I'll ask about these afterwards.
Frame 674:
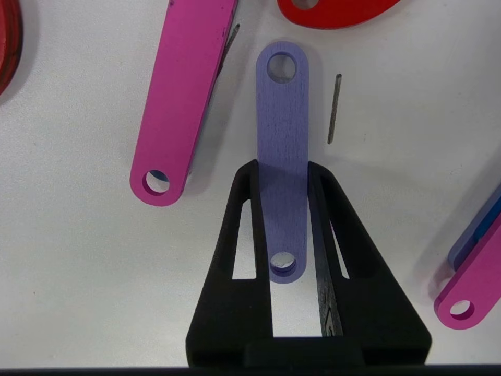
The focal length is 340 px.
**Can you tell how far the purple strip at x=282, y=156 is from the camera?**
117 millimeters

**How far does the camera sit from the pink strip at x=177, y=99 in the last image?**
115 millimeters

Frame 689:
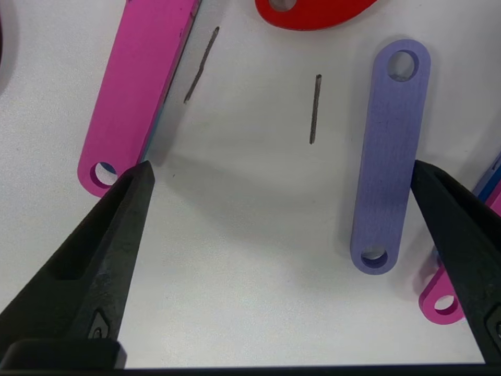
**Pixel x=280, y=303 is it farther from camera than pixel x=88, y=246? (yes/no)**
yes

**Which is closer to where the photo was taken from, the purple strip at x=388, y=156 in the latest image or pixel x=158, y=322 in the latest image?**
the purple strip at x=388, y=156 in the latest image

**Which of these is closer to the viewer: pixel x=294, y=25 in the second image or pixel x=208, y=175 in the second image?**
pixel x=294, y=25 in the second image

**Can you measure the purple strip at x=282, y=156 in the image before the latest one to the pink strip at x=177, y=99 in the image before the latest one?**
41 millimeters

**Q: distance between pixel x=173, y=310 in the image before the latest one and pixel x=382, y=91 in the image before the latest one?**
125 millimeters

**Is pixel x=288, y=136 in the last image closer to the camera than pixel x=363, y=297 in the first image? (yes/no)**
no

